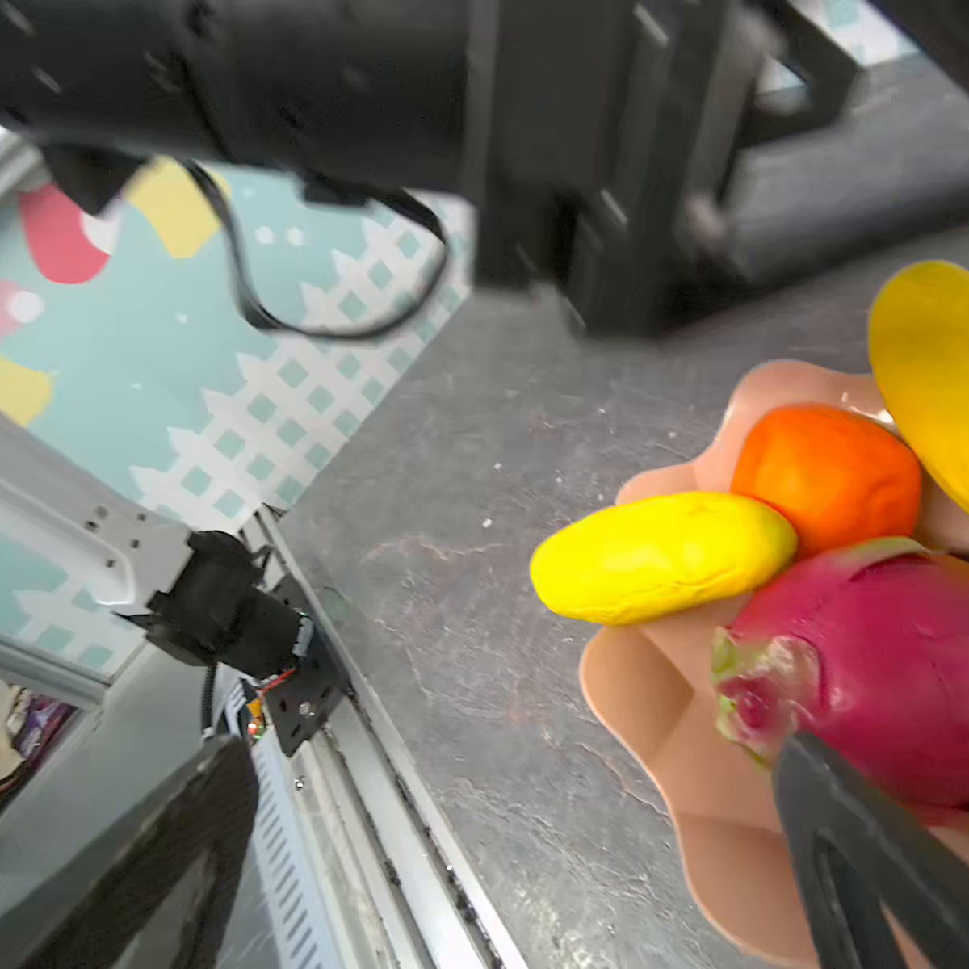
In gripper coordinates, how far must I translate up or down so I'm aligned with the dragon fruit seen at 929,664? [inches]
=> Move 1.6in down.
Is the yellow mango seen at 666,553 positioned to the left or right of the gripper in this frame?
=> right
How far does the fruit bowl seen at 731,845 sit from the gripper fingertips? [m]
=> About 0.155m.
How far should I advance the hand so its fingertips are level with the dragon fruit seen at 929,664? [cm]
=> Looks like 6.0cm.
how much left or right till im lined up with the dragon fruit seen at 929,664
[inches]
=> From here, 5.1in right.
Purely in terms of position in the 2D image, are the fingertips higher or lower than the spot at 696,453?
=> The fingertips are lower in the 2D image.
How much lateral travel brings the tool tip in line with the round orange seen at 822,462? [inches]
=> Approximately 5.2in right.
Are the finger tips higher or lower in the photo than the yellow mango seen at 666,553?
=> In the photo, the finger tips appear lower than the yellow mango seen at 666,553.
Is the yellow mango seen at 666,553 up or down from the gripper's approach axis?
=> The gripper should go down.
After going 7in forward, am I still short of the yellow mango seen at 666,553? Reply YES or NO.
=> NO
